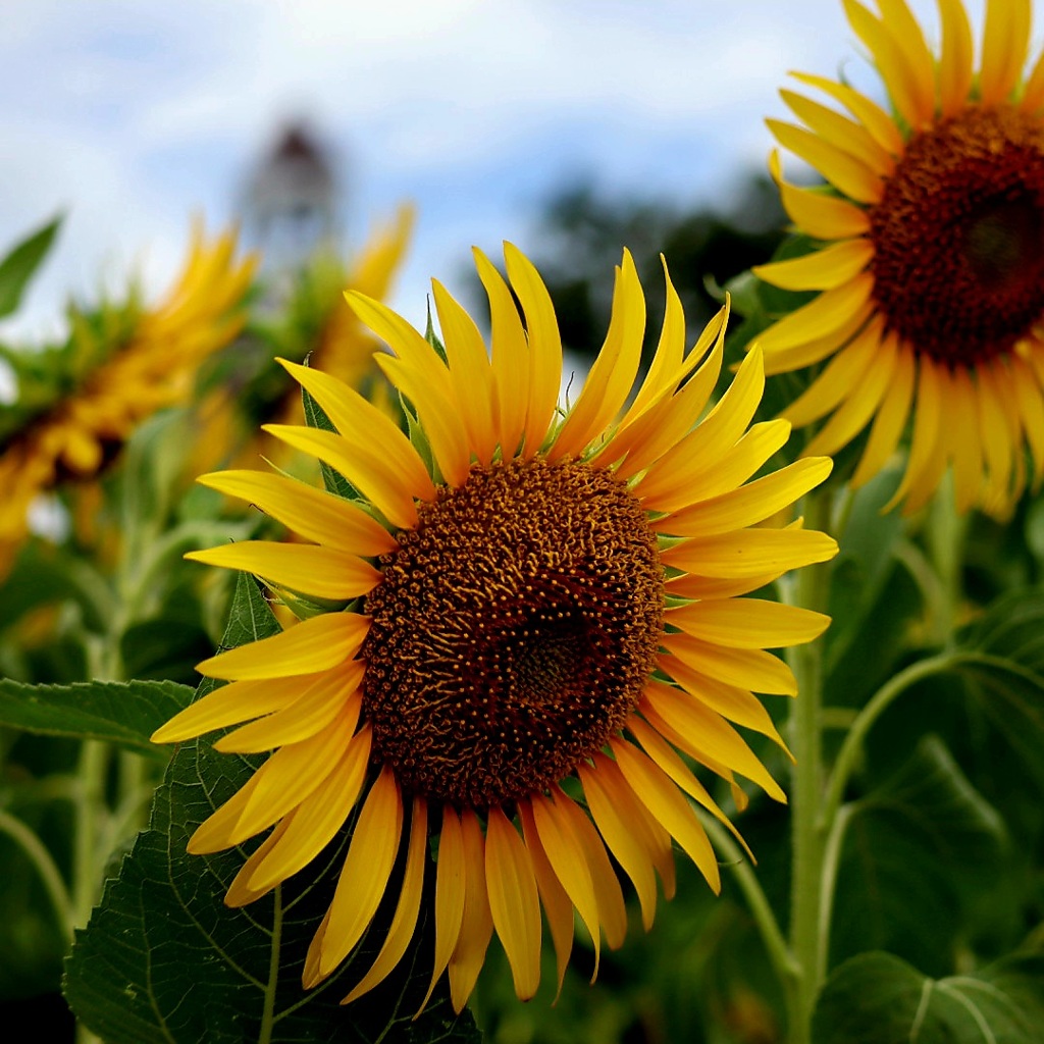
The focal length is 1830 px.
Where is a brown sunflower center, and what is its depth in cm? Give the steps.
Location: (513, 631)
Endpoints: (425, 793), (597, 468)
Size in pixels = sqrt((597 - 425)^2 + (793 - 468)^2) = 368 px
Actual size: about 10.5 cm
Distance = focal length * actual size / size in pixels = 1830 * 10.5 / 368 = 52.2 cm
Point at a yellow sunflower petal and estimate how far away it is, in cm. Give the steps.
Location: (537, 346)
Endpoints: (517, 248), (539, 446)
Size in pixels = sqrt((539 - 517)^2 + (446 - 248)^2) = 199 px
Actual size: about 5.7 cm
Distance = focal length * actual size / size in pixels = 1830 * 5.7 / 199 = 52.4 cm
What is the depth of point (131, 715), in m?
0.526
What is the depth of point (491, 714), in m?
0.518
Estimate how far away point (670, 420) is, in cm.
53.1
